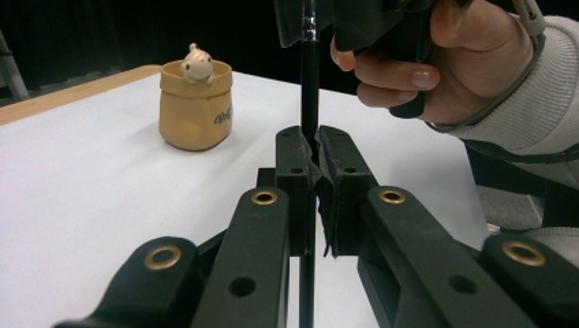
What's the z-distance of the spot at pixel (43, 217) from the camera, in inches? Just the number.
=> 8.7
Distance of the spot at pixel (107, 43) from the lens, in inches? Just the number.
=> 83.8
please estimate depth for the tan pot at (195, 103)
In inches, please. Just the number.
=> 11.5
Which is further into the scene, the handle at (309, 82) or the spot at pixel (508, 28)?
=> spot at pixel (508, 28)
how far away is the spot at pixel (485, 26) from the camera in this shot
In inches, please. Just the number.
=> 6.4
